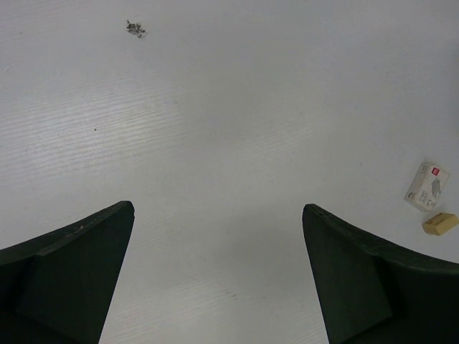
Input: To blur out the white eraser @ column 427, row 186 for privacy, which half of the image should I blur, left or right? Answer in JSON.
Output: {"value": "right"}
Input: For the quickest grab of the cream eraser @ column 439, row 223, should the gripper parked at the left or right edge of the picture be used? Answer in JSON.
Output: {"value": "right"}
